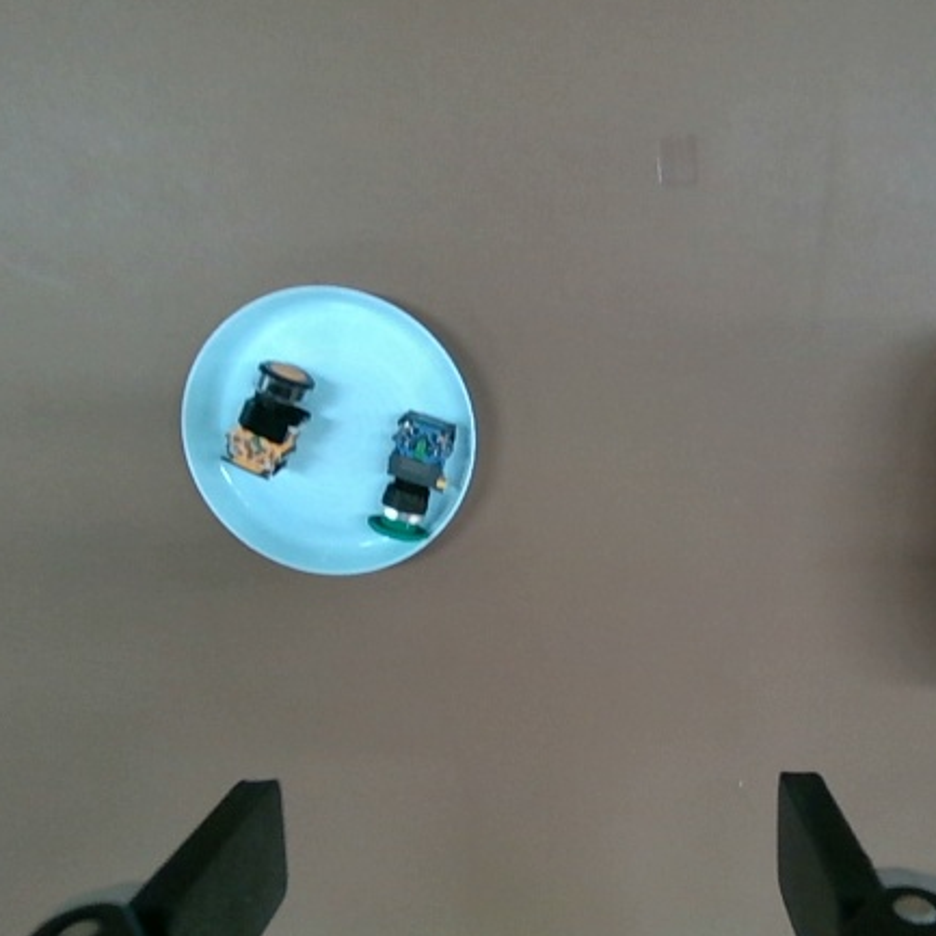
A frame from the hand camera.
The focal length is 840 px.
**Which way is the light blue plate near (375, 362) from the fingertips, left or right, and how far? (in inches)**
5.0 in to the left.

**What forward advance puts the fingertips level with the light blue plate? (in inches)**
15.0 in.

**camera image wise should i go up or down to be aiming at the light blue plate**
Up.

